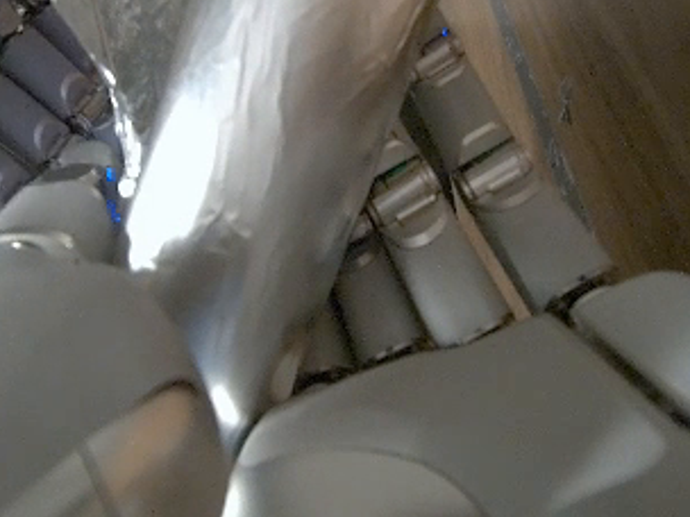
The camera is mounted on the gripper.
The depth of the spot at <514, 409> is 64mm.
The distance from the camera to the spot at <39, 44> is 188mm.
Of the spot at <439, 323> and the spot at <577, 175>, the one in front from the camera's view is the spot at <439, 323>.
Looking through the camera, the spot at <518, 409> is about 63mm away.
The additional distance from the camera to the spot at <466, 39>, beyond the spot at <652, 225>, is 286mm.
